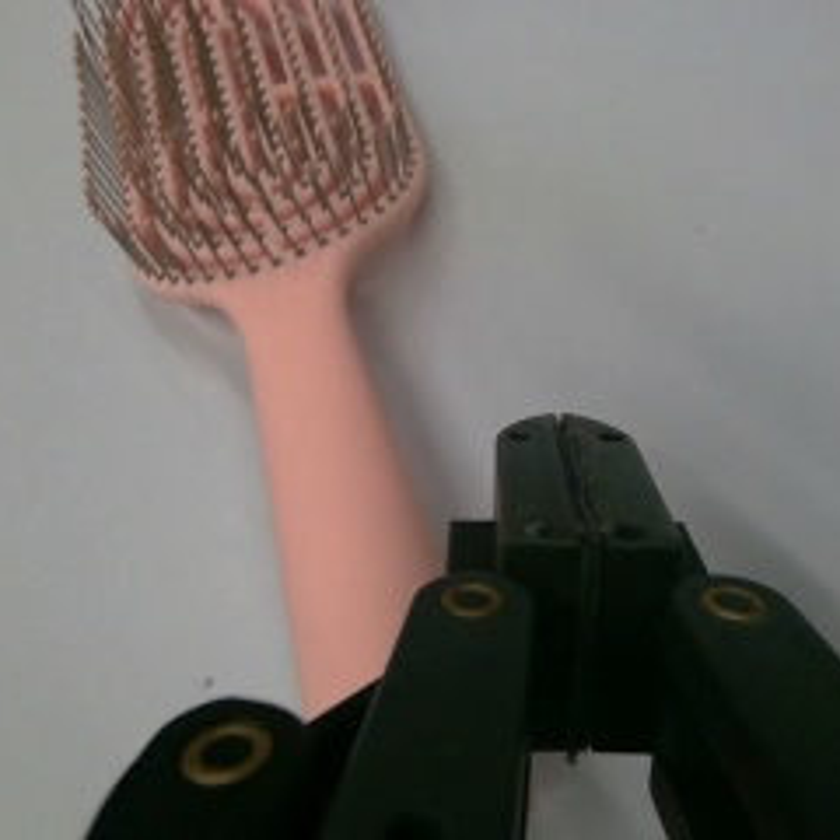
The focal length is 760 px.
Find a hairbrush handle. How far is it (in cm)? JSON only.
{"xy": [355, 544], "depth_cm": 10.5}
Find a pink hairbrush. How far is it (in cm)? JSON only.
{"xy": [253, 148], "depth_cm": 17.3}
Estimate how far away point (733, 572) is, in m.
0.134
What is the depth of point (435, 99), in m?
0.190
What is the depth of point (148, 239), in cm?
16.4
